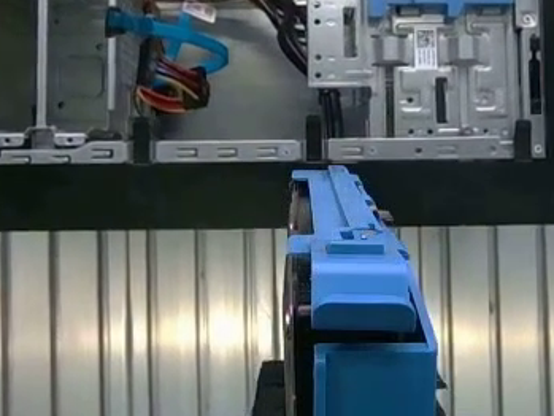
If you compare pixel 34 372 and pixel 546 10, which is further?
pixel 34 372

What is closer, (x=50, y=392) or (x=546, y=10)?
(x=546, y=10)

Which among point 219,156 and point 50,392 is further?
point 50,392

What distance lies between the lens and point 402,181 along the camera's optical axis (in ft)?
1.123

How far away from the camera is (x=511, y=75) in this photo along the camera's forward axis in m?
0.345

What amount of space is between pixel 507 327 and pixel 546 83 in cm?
24.8

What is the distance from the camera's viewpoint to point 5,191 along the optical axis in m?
0.348

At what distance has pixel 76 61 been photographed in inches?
20.18

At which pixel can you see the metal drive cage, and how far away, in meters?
(435, 78), 0.347 meters

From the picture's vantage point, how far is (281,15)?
43.2 centimetres

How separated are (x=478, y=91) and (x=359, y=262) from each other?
0.264 m

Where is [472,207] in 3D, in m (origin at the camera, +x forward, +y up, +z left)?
(0.341, 0.001, -0.106)

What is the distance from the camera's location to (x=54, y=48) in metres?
0.512

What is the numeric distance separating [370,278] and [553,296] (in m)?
0.461

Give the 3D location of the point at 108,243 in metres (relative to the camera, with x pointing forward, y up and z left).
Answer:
(0.525, -0.028, 0.137)

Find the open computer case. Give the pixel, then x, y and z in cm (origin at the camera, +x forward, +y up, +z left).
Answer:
(243, 197), at (34.4, 0.6, 1.8)

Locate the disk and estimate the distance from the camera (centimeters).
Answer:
(359, 346), 10.8 centimeters

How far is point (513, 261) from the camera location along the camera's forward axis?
0.515m

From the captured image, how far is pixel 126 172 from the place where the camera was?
34.5cm

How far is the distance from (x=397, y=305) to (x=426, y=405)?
18 millimetres
